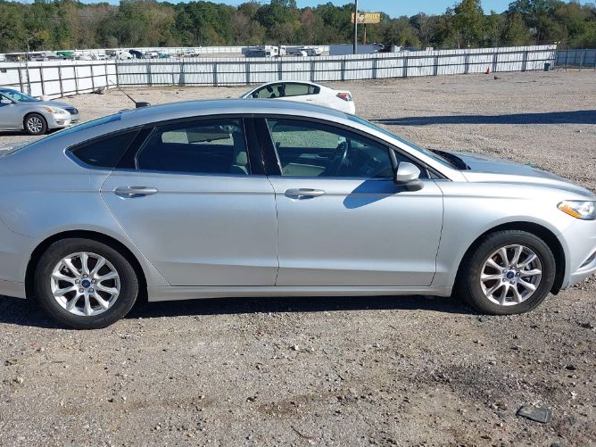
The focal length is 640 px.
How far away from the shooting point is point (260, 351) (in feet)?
14.9

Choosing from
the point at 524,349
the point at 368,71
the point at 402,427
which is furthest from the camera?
the point at 368,71

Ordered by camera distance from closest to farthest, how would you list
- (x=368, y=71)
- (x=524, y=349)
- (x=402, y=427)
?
(x=402, y=427) → (x=524, y=349) → (x=368, y=71)

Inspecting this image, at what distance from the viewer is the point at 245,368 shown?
14.0 ft

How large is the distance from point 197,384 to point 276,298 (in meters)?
1.59

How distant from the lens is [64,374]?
4.16 m

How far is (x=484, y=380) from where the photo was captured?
13.7 feet

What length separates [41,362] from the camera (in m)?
4.31

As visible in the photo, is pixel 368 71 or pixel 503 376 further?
pixel 368 71

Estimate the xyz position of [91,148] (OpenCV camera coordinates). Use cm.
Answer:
(-156, -57, 481)

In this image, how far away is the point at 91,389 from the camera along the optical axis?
3975 mm

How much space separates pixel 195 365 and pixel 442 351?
1729 mm

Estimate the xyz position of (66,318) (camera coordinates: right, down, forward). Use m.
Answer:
(-1.73, 0.72, 4.75)

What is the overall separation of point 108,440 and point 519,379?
2565 mm

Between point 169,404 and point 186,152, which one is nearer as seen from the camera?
point 169,404

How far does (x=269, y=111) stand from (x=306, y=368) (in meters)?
1.96

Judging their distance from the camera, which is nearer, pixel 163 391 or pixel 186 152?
pixel 163 391

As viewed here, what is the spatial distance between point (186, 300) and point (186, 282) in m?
0.59

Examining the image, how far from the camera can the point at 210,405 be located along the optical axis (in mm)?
3816

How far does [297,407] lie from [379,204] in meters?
1.69

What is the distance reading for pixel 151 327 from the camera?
16.1 ft

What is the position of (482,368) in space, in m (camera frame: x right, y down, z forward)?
(1.22, 0.96, 4.34)

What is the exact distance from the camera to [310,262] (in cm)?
485
